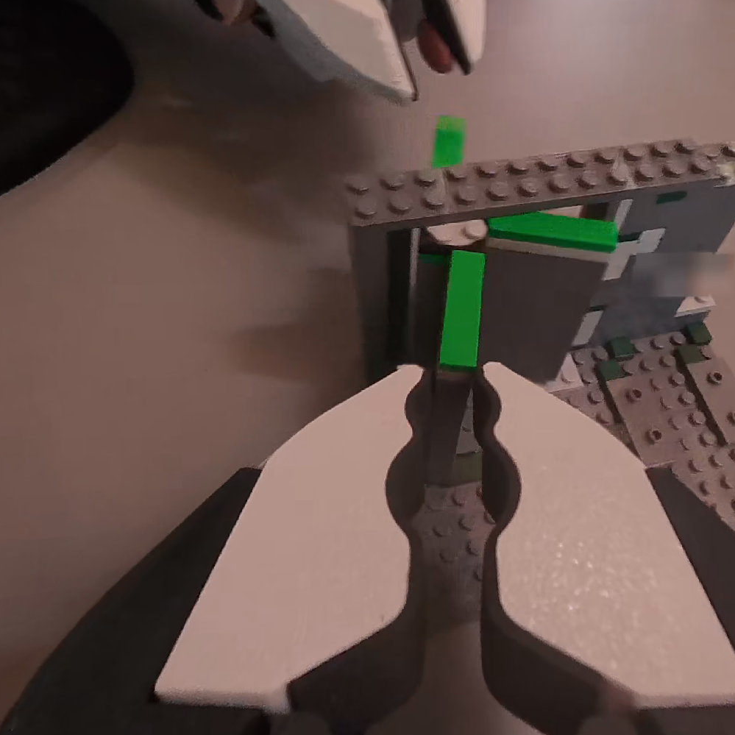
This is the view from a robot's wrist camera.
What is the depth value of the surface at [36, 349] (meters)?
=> 0.219
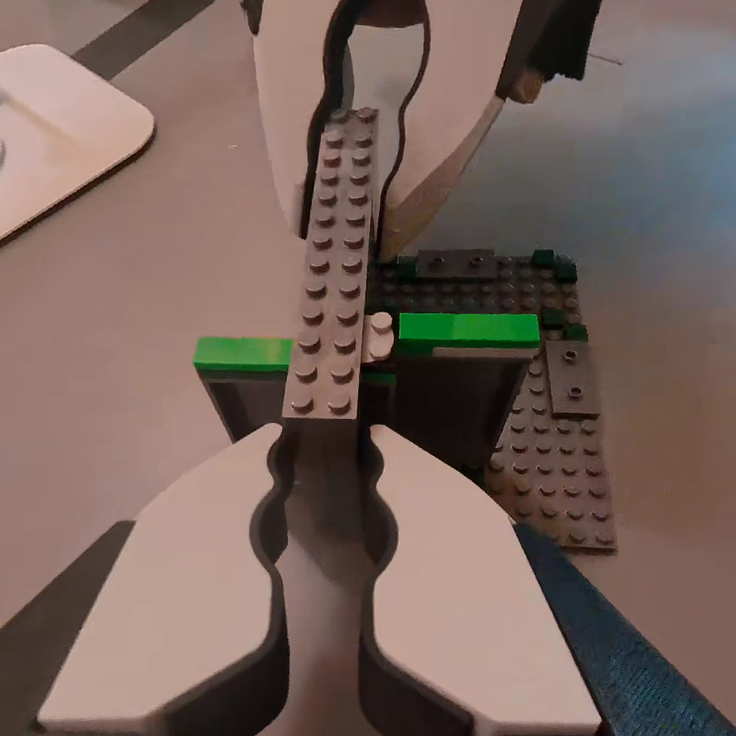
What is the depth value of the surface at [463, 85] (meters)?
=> 0.169
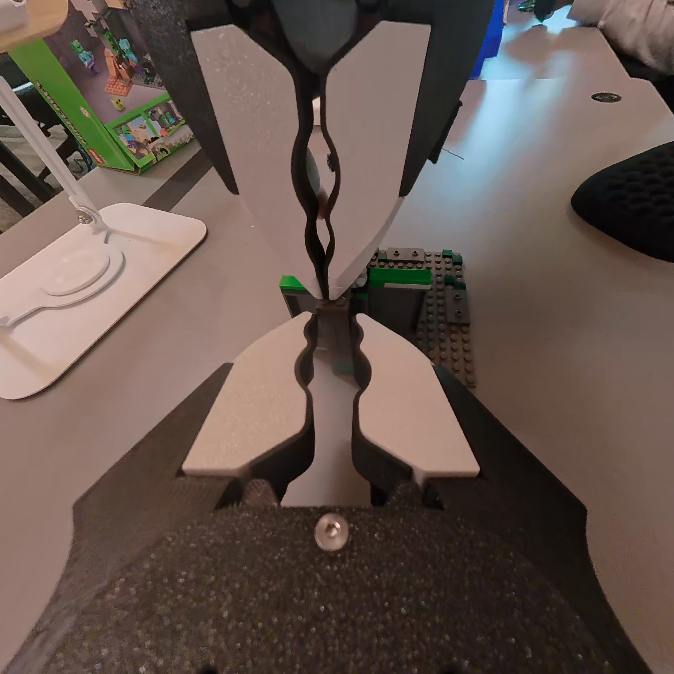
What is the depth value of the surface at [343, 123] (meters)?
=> 0.085
